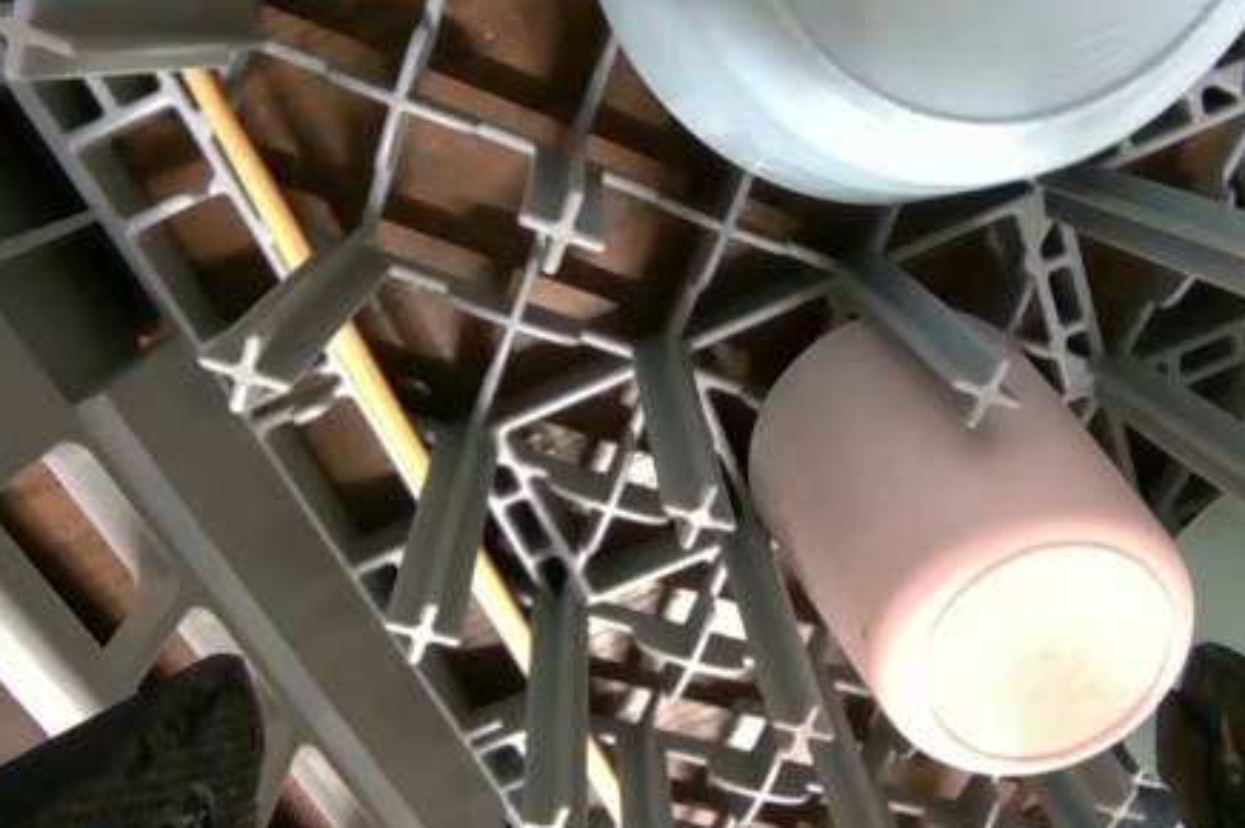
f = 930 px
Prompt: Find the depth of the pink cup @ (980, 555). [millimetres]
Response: That's 150 millimetres.

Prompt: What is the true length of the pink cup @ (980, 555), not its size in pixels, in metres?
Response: It's 0.099 metres long.

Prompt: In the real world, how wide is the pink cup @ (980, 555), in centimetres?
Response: I'd estimate 5.8 centimetres.

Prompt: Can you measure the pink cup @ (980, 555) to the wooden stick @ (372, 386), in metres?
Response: Somewhere around 0.144 metres.

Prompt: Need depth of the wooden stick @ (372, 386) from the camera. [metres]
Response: Looks like 0.220 metres.

